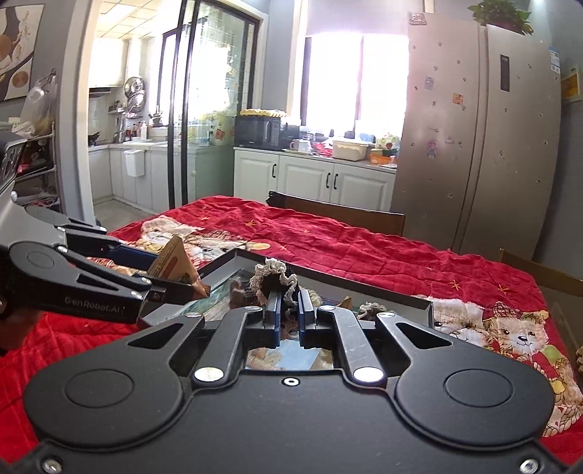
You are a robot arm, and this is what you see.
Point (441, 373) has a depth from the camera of 0.05 m.
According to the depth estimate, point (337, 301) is 0.37 m from the camera.
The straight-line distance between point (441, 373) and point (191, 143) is 2.15 m.
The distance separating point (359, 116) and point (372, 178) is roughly 0.69 m.
